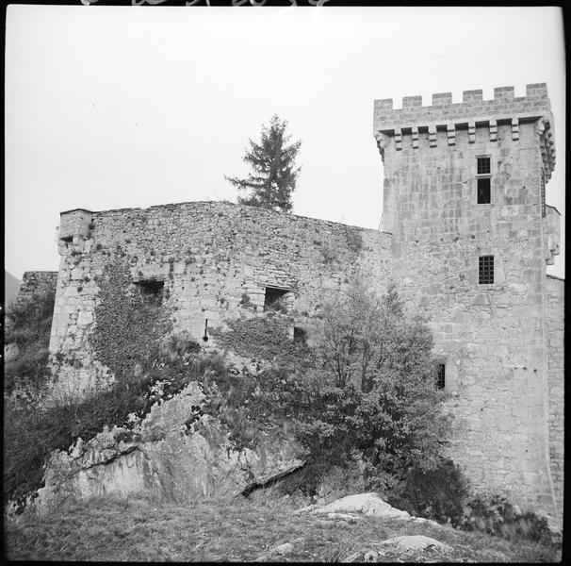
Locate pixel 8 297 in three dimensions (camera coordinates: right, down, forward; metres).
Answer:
(-7.00, 0.37, 20.77)

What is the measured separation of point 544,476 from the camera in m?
19.2

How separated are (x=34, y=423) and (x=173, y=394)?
3006 mm

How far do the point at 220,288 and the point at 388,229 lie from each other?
17.1 feet

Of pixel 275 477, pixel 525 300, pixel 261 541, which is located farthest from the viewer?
pixel 525 300

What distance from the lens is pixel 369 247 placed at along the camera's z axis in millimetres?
20922

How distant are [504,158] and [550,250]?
10.3 feet

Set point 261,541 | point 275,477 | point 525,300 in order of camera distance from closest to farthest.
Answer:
point 261,541
point 275,477
point 525,300

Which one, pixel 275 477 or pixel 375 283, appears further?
pixel 375 283

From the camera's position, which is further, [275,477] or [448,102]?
[448,102]

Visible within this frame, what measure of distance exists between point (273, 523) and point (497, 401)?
306 inches

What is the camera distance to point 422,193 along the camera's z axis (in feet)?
70.3

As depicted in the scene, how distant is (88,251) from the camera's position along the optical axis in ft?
65.0

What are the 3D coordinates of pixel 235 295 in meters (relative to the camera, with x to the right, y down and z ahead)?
(-1.16, 0.29, 18.86)

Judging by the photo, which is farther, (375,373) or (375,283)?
(375,283)

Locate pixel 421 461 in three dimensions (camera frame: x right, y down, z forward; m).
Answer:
(2.94, 3.86, 17.80)

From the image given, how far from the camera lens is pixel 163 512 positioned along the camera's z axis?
14758 millimetres

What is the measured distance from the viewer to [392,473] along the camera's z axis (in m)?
17.9

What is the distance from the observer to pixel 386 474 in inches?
690

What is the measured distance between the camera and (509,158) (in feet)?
68.7

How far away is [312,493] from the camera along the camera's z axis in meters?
16.8

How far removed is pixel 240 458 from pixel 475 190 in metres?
9.38

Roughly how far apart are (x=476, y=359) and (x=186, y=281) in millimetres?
7352
